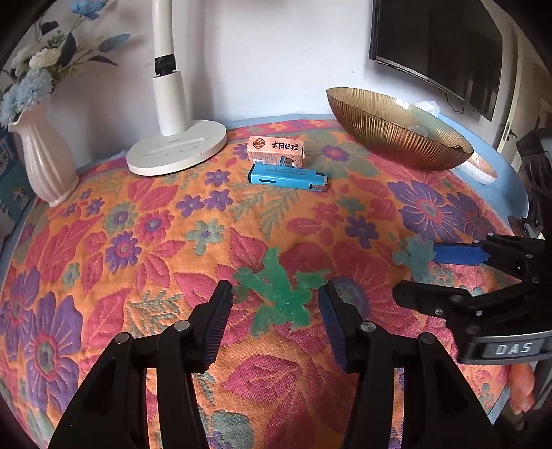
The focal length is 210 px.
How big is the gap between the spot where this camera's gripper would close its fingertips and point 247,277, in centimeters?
2.1

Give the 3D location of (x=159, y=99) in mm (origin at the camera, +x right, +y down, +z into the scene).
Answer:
(-166, -191, 234)

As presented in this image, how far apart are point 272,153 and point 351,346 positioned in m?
0.18

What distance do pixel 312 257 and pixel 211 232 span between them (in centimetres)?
8.3

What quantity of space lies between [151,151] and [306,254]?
24.8cm

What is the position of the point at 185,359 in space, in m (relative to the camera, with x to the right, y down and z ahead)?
(-0.032, 0.046, 0.061)

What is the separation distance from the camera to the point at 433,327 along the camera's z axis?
11.0 centimetres

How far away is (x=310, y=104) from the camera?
40.7 cm

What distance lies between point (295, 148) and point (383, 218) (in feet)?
0.36

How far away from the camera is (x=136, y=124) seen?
0.995 ft

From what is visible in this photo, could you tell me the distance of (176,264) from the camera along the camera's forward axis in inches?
5.80

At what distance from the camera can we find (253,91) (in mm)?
350

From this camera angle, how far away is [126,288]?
0.13m

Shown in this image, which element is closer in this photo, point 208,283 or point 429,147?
point 208,283

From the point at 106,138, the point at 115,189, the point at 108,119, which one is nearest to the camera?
the point at 115,189

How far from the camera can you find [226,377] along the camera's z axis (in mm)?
97

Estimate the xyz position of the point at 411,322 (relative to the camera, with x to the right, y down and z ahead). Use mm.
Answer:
(97, 64, 116)

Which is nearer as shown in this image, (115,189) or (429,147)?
(429,147)

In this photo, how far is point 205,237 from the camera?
0.542ft

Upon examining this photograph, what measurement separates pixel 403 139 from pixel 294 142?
13.0cm

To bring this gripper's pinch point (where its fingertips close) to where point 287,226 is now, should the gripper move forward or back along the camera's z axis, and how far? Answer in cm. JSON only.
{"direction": "forward", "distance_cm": 4.5}

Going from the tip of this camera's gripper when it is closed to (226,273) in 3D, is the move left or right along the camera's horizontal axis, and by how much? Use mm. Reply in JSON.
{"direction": "left", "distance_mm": 33}

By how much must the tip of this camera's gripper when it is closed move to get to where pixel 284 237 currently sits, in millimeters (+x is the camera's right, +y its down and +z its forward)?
(9, -30, 38)

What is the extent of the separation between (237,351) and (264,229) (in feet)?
0.32

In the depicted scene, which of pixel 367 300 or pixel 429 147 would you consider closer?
pixel 367 300

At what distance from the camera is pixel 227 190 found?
0.21 m

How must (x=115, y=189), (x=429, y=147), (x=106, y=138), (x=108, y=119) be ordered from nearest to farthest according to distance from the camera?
(x=429, y=147) < (x=115, y=189) < (x=108, y=119) < (x=106, y=138)
